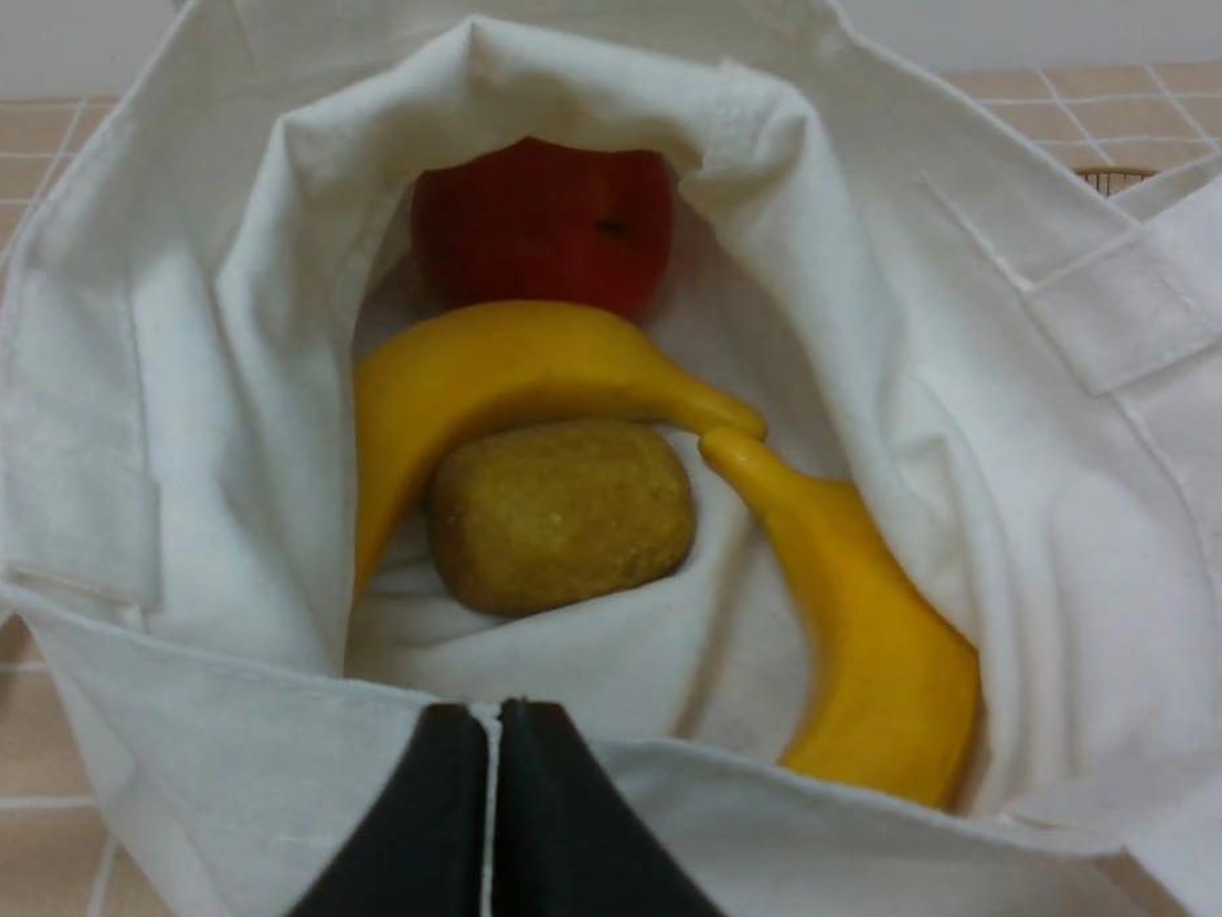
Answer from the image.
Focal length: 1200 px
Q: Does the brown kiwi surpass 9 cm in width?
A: nope
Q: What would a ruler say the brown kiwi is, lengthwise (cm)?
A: 6.8 cm
